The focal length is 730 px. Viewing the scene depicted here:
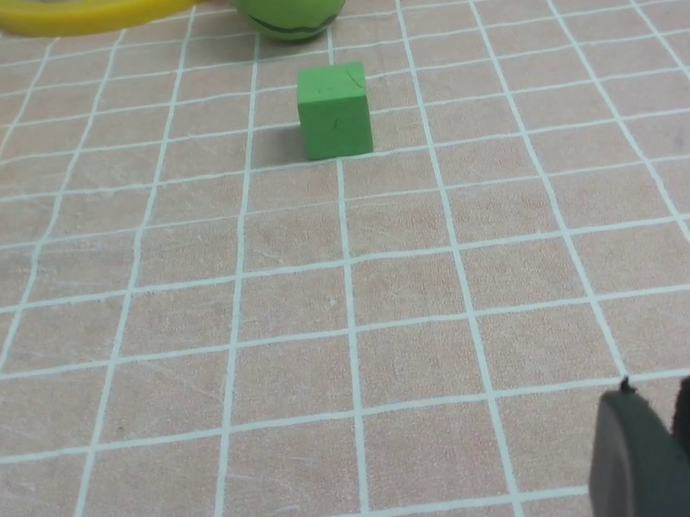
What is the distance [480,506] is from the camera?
0.233m

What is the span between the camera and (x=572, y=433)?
24.7cm

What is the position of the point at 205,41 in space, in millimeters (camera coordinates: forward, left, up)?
(499, 93, 146)

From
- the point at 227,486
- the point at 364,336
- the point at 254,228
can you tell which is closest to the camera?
the point at 227,486

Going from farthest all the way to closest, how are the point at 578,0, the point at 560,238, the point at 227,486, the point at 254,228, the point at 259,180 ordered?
the point at 578,0
the point at 259,180
the point at 254,228
the point at 560,238
the point at 227,486

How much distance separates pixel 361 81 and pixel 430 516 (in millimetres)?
221

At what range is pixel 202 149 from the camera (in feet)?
1.331

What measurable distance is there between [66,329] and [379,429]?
5.76 inches

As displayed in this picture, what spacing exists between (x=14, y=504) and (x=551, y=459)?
184 mm

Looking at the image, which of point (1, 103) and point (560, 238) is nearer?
point (560, 238)

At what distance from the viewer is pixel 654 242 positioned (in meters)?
0.306

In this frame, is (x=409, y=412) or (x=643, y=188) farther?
(x=643, y=188)

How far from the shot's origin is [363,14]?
0.497 meters

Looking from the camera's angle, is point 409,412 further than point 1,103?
No

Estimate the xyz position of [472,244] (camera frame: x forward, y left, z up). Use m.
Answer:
(0.321, -0.056, 0.006)

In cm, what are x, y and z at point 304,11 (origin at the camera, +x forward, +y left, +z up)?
(44.6, 2.4, 14.9)

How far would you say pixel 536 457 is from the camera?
0.242 metres

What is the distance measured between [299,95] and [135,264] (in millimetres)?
115

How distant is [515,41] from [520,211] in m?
0.159

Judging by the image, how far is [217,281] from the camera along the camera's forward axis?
32.6cm

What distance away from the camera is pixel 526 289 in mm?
297

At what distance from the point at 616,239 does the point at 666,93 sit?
0.118 meters

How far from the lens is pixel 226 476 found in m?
0.254
